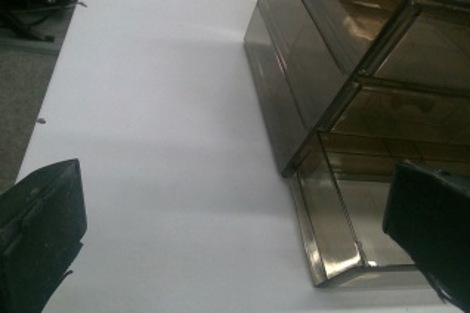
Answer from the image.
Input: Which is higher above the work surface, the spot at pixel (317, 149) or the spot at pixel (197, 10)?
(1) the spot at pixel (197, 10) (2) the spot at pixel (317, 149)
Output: (2)
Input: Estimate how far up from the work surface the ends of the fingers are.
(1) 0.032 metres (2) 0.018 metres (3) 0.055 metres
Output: (3)
